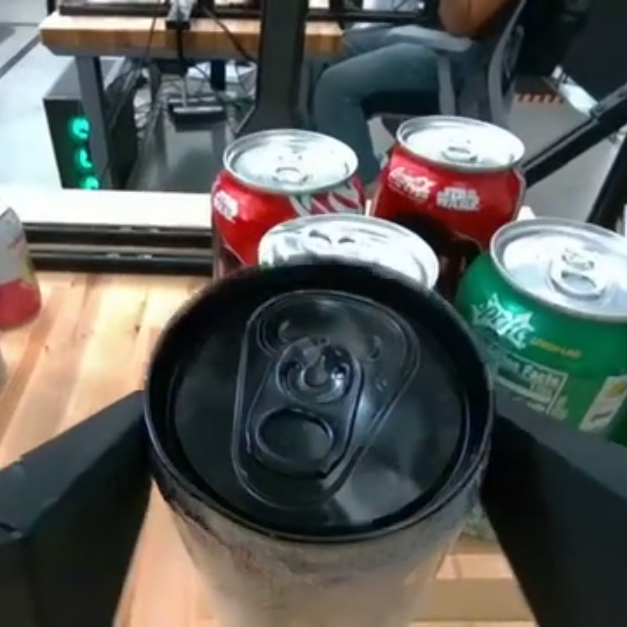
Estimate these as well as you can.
- Calculate the gripper-frame translation, excluding approach, that aligns the gripper with the silver-topped can located at (359,237). Measure in cm. Just the number. Use signs: + is right and up.
= [2.0, 1.8]
- I'm aiming for the green can located at (568,289): left or right from here?
= right
- Distance from the jaw tips to the green can located at (568,289) along the approach axis? Measure in cm. Just the number.
= 6.7
- Robot, how far are your fingertips from the black-topped can located at (321,403)? Measure in cm. Just the number.
= 2.0
- How far forward must the end effector still travel before its fingertips draw level with the silver-topped can located at (359,237)? Measure in cm. Just the number.
= 8.2
